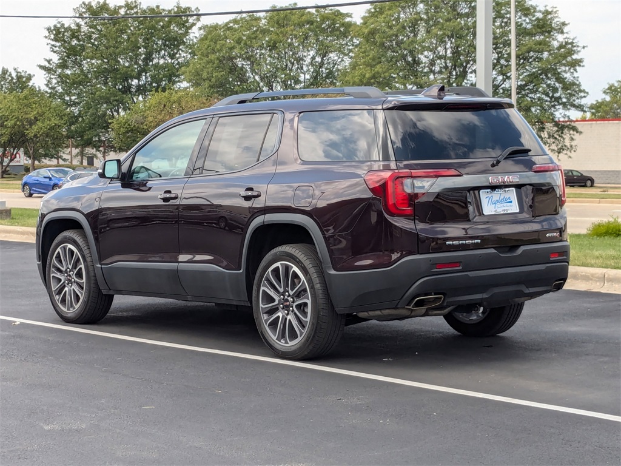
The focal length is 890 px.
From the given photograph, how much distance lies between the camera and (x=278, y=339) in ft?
22.4

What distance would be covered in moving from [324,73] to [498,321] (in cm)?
5877

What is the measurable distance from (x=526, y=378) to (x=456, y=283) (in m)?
0.81

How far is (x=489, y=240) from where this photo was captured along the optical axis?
20.7ft

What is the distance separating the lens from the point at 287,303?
6738mm

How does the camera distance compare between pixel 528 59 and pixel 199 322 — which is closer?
pixel 199 322

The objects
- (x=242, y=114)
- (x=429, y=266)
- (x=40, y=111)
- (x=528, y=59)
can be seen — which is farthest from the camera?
(x=40, y=111)

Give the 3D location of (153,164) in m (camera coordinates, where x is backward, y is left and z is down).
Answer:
(-8.00, 1.41, -0.62)

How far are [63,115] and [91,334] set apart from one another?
2648 inches

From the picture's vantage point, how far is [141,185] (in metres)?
7.93

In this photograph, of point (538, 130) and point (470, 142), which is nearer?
point (470, 142)

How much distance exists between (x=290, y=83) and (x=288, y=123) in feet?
188

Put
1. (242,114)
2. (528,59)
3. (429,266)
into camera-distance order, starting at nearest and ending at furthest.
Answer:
(429,266) → (242,114) → (528,59)

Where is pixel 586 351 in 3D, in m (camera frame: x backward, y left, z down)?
(-7.04, -2.19, 0.94)

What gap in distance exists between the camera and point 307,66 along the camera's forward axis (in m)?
64.6

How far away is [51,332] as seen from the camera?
8.06 meters

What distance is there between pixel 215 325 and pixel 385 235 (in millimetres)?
2797

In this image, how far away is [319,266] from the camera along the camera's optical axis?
6523 mm

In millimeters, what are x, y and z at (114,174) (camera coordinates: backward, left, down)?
(-8078, 1775, -531)

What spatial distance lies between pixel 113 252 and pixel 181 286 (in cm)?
94

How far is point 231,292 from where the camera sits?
7.13 m

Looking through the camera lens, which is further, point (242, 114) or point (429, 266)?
point (242, 114)

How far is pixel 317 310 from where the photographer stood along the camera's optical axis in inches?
255
